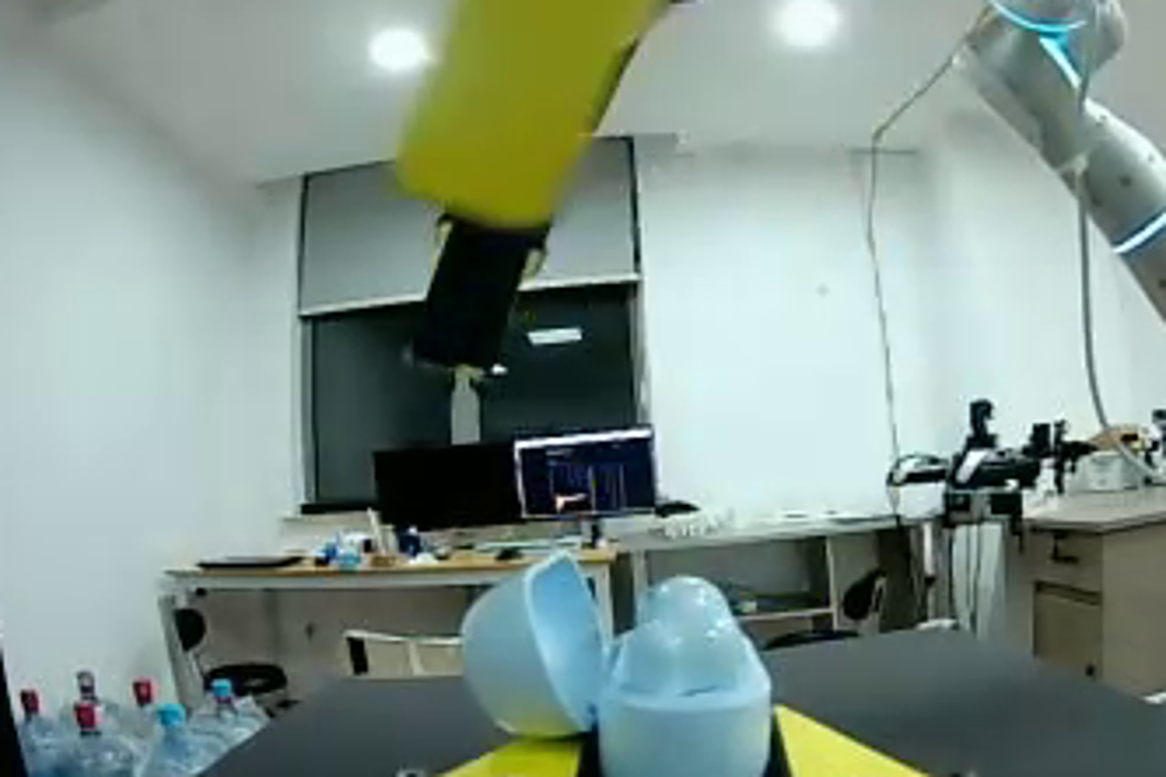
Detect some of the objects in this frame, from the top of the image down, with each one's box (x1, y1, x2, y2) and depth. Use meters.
1. computer monitor: [515, 427, 658, 518]; 2.863 m
2. computer monitor: [375, 441, 522, 528]; 2.870 m

